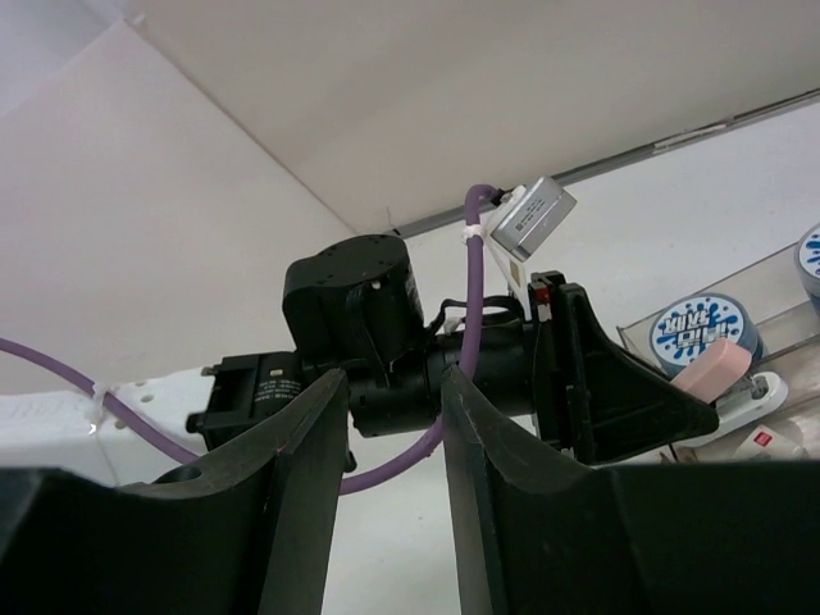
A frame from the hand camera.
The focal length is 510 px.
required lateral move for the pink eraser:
Right.
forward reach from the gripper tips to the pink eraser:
0.072 m.
